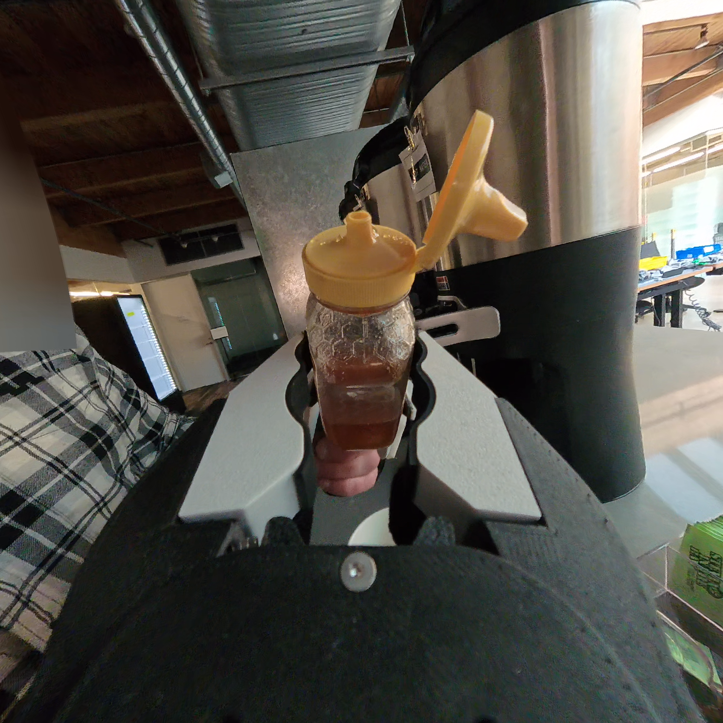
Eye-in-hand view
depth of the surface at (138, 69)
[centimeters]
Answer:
Around 243.9 centimeters
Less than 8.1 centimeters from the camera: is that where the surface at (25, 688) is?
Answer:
Nope
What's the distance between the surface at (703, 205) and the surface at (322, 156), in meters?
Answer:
Around 6.684 meters
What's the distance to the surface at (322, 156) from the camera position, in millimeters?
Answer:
Around 1284 millimeters
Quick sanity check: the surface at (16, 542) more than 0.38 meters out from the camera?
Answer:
Nope
